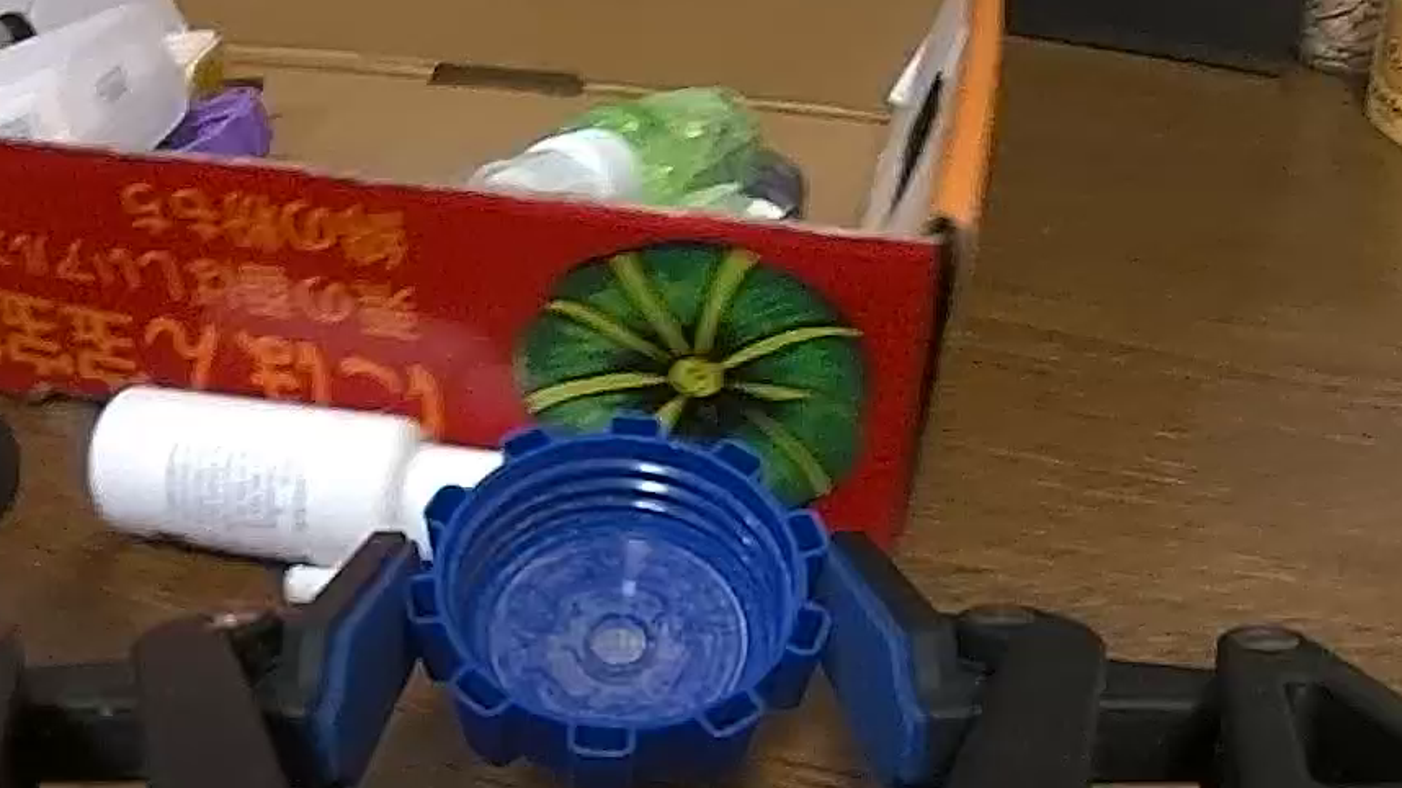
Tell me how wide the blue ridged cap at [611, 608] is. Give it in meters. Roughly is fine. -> 0.05
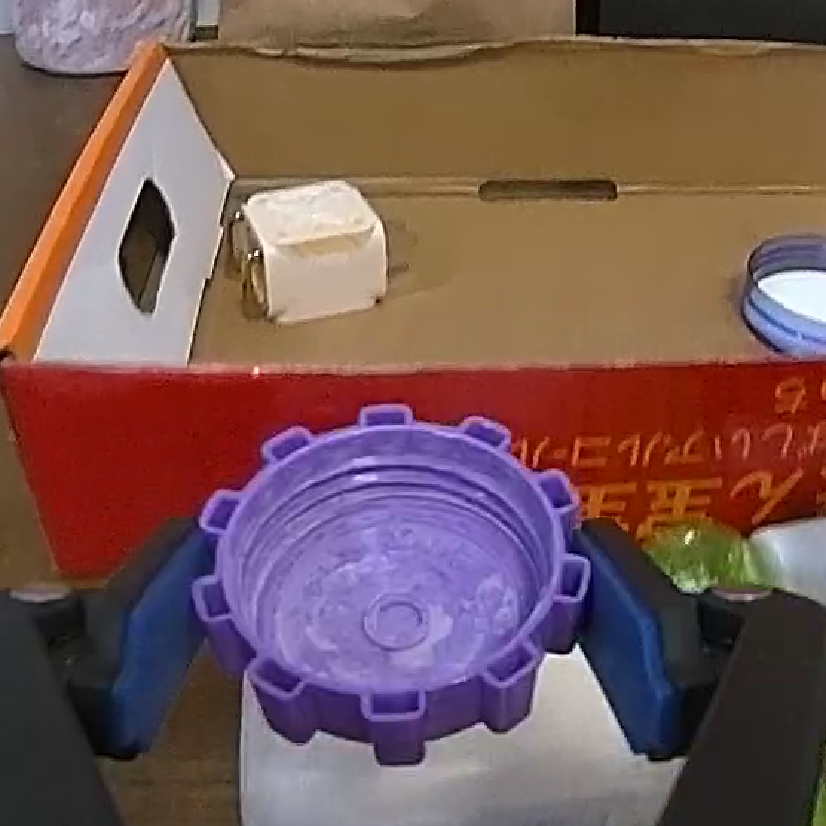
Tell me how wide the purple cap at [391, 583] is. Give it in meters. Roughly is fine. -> 0.05
